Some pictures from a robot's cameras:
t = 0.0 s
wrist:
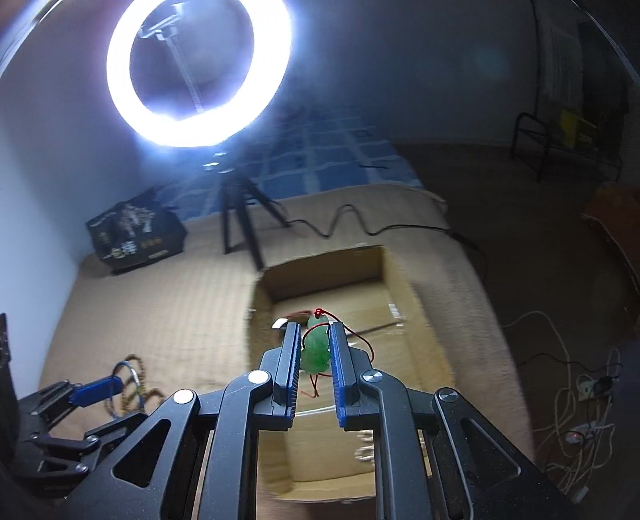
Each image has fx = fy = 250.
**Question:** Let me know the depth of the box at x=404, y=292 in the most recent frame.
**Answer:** 26.4cm

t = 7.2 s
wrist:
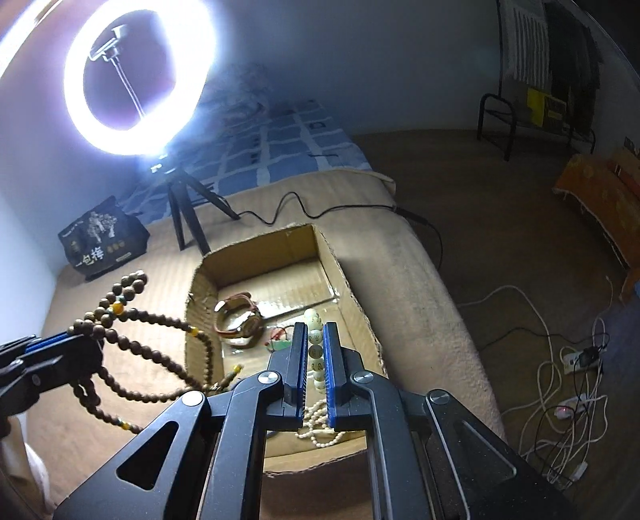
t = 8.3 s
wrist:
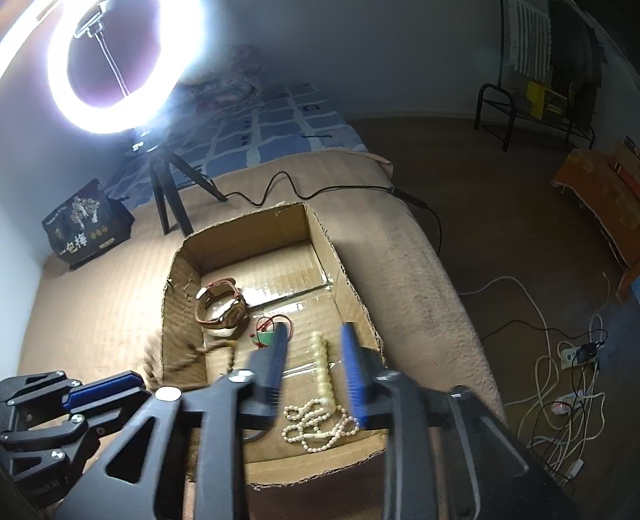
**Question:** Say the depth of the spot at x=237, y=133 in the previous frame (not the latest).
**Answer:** 92.1cm

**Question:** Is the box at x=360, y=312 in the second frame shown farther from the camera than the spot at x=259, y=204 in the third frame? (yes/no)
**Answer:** no

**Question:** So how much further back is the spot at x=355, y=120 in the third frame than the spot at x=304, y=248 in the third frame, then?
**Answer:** 109.9cm

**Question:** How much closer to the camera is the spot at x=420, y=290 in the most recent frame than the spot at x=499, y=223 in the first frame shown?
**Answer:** 56.8cm

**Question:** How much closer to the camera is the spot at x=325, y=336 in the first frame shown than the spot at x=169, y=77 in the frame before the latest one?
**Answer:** 6.9cm

